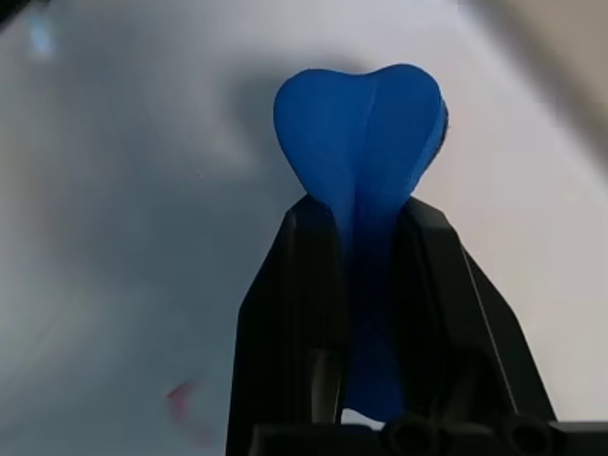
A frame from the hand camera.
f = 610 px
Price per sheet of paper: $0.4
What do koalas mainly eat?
Eucalyptus leaves
Along the viewing direction, how far away is pixel [383, 165], in millimeters?
127 millimeters.
How far off is the small bright blue eraser at pixel [360, 137] from whoever took this picture, in millimeters?
128 millimeters.
Tell me the distance from the viewpoint to pixel [297, 307]. (Unit: millimeters)
91 millimeters.
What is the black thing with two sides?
Gripper jaws
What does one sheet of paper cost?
$0.4
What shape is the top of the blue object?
Heart-like, with two rounded lobes
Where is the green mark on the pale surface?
The mark on the pale surface is red, not green, and it's at the lower left.
Okay, pixel [373, 168] versus pixel [555, 370]: which one's closer to the camera?
Pixel [373, 168].
